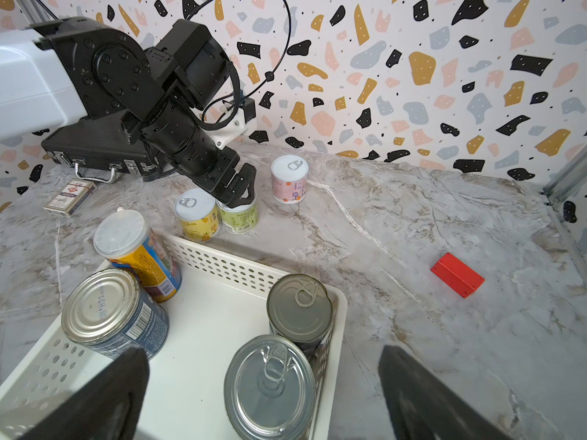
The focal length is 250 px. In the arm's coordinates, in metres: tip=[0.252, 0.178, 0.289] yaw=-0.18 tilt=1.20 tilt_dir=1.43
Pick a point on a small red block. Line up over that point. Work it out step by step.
Small red block: at (450, 268)
Going straight down, the gripper lands at: (282, 415)
Error right in the image ≈ 0.262 m
Error up in the image ≈ 0.181 m
Image right, in the arm's axes = (cos(yaw), sin(yaw)) = (cos(-0.18), sin(-0.18)) = (0.984, -0.179)
Image up, in the arm's axes = (-sin(yaw), cos(yaw)) = (0.179, 0.984)
Move = error right × image right + error up × image up = 0.262 × (0.984, -0.179) + 0.181 × (0.179, 0.984) = (0.290, 0.131) m
Target = tip + move = (0.252, 0.178) + (0.290, 0.131) = (0.542, 0.309) m
Distance to move = √(0.290² + 0.131²) = 0.318 m
Lined up to begin with (within 0.02 m)? 0.318 ≥ 0.02, so no
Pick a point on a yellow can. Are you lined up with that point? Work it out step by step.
Yellow can: at (195, 205)
Going straight down, the gripper lands at: (282, 415)
Error right in the image ≈ -0.149 m
Error up in the image ≈ 0.290 m
Image right, in the arm's axes = (cos(yaw), sin(yaw)) = (cos(-0.18), sin(-0.18)) = (0.984, -0.179)
Image up, in the arm's axes = (-sin(yaw), cos(yaw)) = (0.179, 0.984)
Move = error right × image right + error up × image up = -0.149 × (0.984, -0.179) + 0.290 × (0.179, 0.984) = (-0.095, 0.312) m
Target = tip + move = (0.252, 0.178) + (-0.095, 0.312) = (0.157, 0.490) m
Distance to move = √((-0.095)² + 0.312²) = 0.326 m
Lined up (within 0.02 m)? 0.326 ≥ 0.02, so no
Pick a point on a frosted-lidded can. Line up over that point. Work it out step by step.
Frosted-lidded can: at (127, 242)
Going straight down, the gripper lands at: (282, 415)
Error right in the image ≈ -0.180 m
Error up in the image ≈ 0.152 m
Image right, in the arm's axes = (cos(yaw), sin(yaw)) = (cos(-0.18), sin(-0.18)) = (0.984, -0.179)
Image up, in the arm's axes = (-sin(yaw), cos(yaw)) = (0.179, 0.984)
Move = error right × image right + error up × image up = -0.180 × (0.984, -0.179) + 0.152 × (0.179, 0.984) = (-0.150, 0.182) m
Target = tip + move = (0.252, 0.178) + (-0.150, 0.182) = (0.102, 0.360) m
Distance to move = √((-0.150)² + 0.182²) = 0.236 m
Lined up to begin with (within 0.02 m)? 0.236 ≥ 0.02, so no
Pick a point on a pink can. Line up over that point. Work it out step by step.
Pink can: at (288, 168)
Going straight down, the gripper lands at: (282, 415)
Error right in the image ≈ 0.023 m
Error up in the image ≈ 0.376 m
Image right, in the arm's axes = (cos(yaw), sin(yaw)) = (cos(-0.18), sin(-0.18)) = (0.984, -0.179)
Image up, in the arm's axes = (-sin(yaw), cos(yaw)) = (0.179, 0.984)
Move = error right × image right + error up × image up = 0.023 × (0.984, -0.179) + 0.376 × (0.179, 0.984) = (0.090, 0.366) m
Target = tip + move = (0.252, 0.178) + (0.090, 0.366) = (0.342, 0.544) m
Distance to move = √(0.090² + 0.366²) = 0.377 m
Lined up to begin with (within 0.02 m)? 0.377 ≥ 0.02, so no
